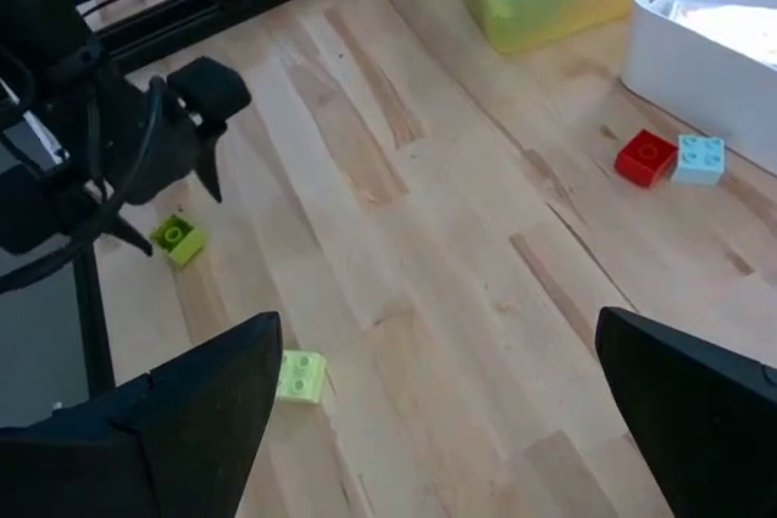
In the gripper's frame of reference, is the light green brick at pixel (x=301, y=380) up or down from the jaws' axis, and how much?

132 mm down

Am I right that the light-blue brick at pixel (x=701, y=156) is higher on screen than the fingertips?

Yep

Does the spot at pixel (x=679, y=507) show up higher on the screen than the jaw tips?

Nope

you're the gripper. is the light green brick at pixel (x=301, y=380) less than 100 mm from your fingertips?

Nope

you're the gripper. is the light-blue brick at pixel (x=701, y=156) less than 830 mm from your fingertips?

Yep

